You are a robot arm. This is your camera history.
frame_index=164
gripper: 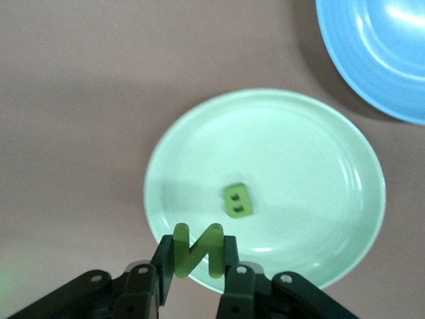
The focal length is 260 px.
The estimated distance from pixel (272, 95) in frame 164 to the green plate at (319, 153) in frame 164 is 0.068 m.
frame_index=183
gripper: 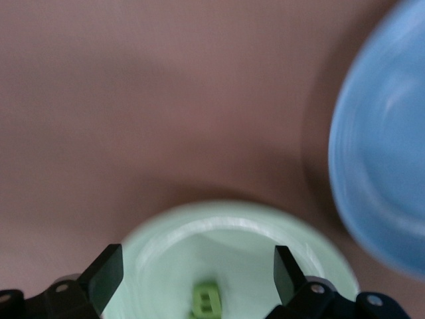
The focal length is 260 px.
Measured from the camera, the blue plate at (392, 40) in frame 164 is 0.182 m away.
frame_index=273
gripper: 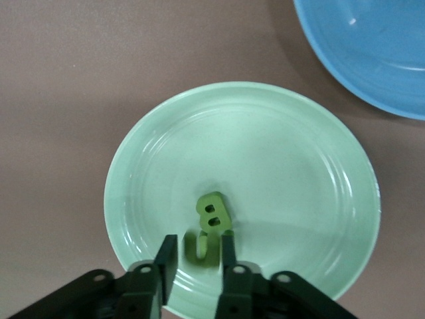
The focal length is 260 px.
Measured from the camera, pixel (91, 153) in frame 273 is 0.211 m away.
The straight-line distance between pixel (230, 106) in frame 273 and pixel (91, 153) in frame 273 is 0.121 m.
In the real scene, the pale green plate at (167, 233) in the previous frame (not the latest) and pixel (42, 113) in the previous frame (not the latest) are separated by 0.129 m, point to point.
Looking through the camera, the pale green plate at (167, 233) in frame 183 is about 0.191 m away.
